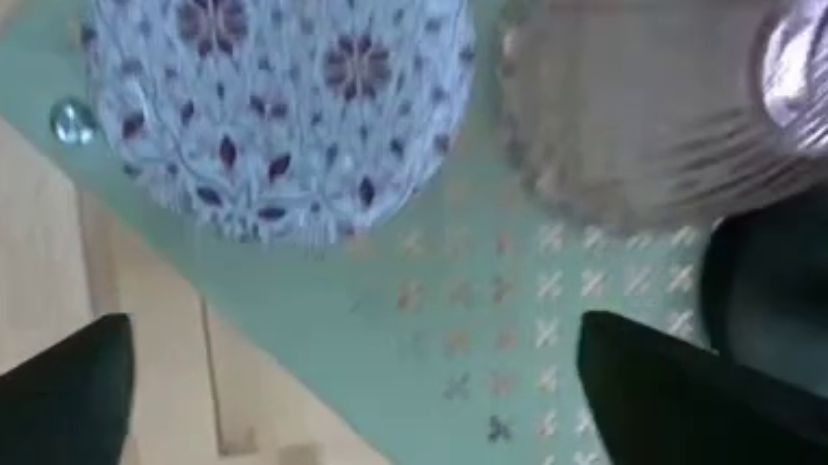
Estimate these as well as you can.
gripper to the patterned blue-grey cup near (277, 72) move?? left right up down fwd back
(in inches) No need to be exact. Number only. Positive means right and up and forward. -> (-1, +1, +2)
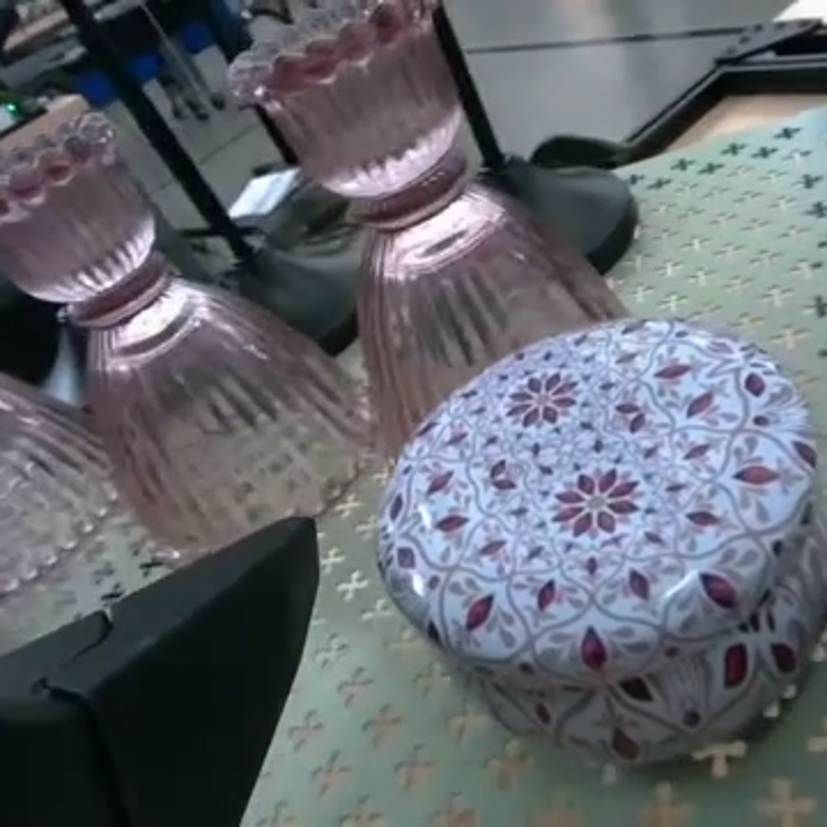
gripper to the small round patterned candle holder near (603, 534) move?? left right up down fwd back
(in inches) No need to be exact. Number only. Count right and up and forward as positive. -> (+0, +1, -1)
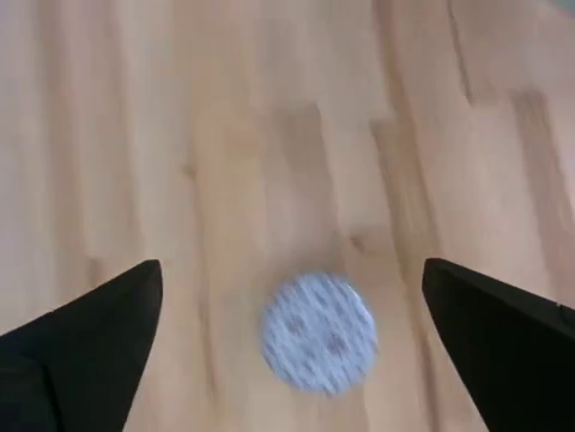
gripper to the cup near (318, 333) move?? left right up down fwd back
(in inches) No need to be exact. Number only. Use signs: + is right and up and forward. -> (+1, -3, +3)
